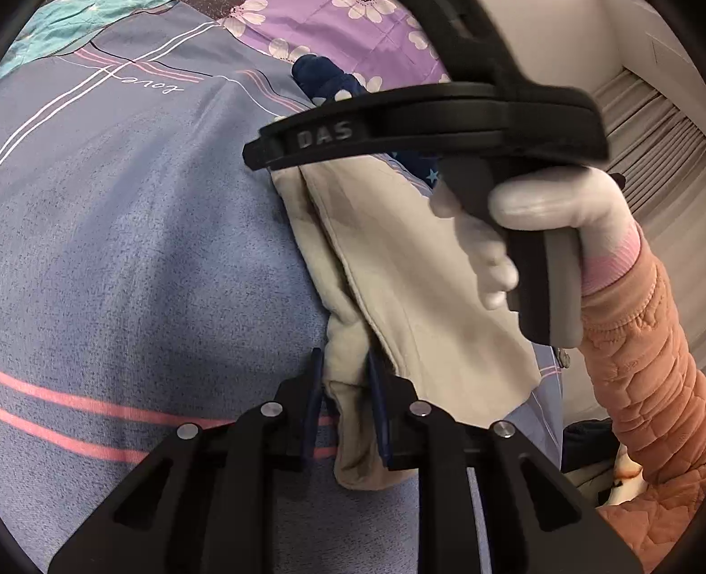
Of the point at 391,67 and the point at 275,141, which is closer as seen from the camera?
the point at 275,141

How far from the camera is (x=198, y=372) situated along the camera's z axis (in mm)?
84

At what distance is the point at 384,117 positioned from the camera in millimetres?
78

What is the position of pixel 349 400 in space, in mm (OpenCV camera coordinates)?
(-1, 46, 107)

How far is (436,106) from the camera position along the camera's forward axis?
0.071 metres

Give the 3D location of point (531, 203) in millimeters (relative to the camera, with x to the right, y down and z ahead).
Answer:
(63, -29, 80)

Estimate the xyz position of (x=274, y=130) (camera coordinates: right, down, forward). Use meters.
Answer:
(-0.030, -0.060, 0.091)

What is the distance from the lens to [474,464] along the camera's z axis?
0.063m

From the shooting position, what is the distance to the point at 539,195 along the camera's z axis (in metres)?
0.078

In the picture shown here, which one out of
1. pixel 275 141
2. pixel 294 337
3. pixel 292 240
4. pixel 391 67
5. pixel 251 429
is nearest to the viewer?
pixel 251 429

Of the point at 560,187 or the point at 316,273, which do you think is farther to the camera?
the point at 316,273

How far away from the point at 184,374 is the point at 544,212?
13.8 centimetres

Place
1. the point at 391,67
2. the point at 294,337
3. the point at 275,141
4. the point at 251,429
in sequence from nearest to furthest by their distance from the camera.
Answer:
the point at 251,429 → the point at 275,141 → the point at 294,337 → the point at 391,67

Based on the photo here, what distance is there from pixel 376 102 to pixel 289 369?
10.8cm

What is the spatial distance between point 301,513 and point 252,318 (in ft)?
0.272

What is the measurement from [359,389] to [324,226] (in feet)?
0.289

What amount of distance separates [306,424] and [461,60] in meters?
0.125

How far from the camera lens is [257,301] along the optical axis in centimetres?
11.9

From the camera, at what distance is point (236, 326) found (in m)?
0.105

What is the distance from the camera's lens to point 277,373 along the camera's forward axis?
0.107 m

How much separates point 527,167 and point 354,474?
137mm

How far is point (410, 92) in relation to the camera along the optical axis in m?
0.071

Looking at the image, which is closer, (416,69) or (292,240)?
(292,240)
